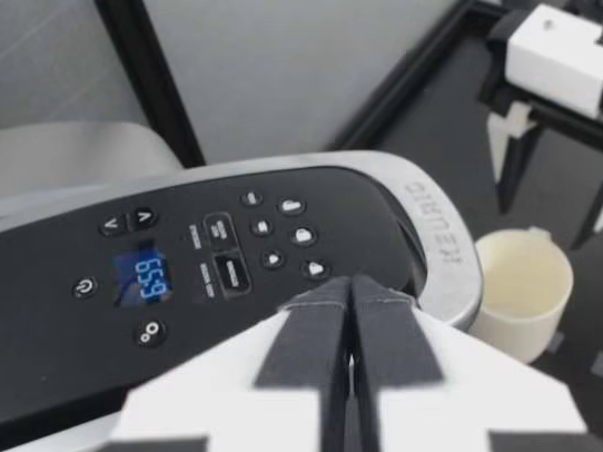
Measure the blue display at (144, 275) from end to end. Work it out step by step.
Real size ≈ 1.8 cm
Endpoints: (116, 279), (168, 273)
Size in pixels = sqrt((168 - 116)^2 + (279 - 273)^2) = 52 px
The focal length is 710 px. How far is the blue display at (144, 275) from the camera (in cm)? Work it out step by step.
Distance from the camera = focal length * real size / size in pixels = 710 * 1.8 / 52 = 24.6 cm
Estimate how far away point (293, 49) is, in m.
0.551
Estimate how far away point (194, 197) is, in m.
0.270
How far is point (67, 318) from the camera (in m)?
0.237
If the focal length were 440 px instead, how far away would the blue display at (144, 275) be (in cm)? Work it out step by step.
Distance from the camera = focal length * real size / size in pixels = 440 * 1.8 / 52 = 15.2 cm
